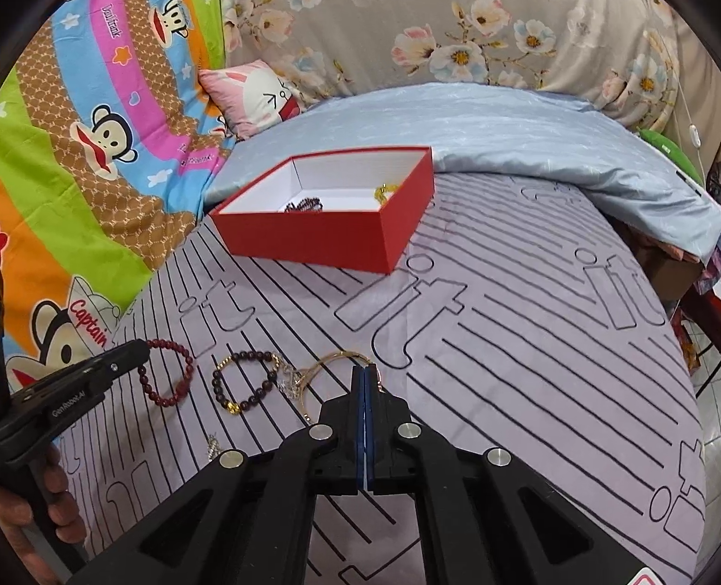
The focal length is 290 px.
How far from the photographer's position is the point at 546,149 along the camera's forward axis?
0.369m

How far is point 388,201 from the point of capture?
0.228 m

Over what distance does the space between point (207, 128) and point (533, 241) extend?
3.060 feet

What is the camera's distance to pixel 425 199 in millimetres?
319

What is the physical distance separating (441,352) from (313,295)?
12.7 cm

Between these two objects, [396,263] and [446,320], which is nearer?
[446,320]

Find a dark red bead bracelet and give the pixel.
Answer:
(166, 372)

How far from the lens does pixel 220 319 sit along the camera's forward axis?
26.6 centimetres

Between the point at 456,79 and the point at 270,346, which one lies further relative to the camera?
the point at 456,79

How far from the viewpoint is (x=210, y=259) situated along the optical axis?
35.9 centimetres

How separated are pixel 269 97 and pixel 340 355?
1051 millimetres

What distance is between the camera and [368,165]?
0.379 metres

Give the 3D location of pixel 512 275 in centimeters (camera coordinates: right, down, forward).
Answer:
(13.4, -1.6, 22.8)

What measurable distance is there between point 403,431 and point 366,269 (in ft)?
0.664

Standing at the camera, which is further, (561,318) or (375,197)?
(375,197)

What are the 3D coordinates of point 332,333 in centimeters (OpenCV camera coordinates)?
(-2.2, 3.2, 22.6)

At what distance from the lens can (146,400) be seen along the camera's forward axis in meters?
0.209

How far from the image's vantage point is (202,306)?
0.948 feet
